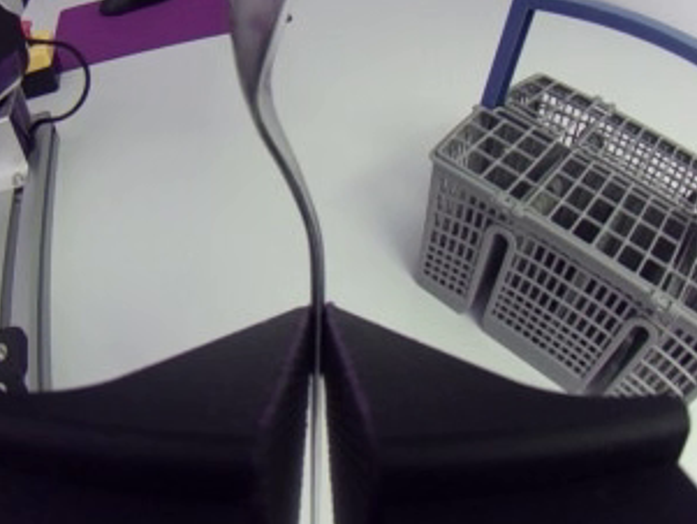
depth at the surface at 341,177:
46.5 cm.
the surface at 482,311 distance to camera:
37.0 cm.
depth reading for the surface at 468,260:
33.1 cm.
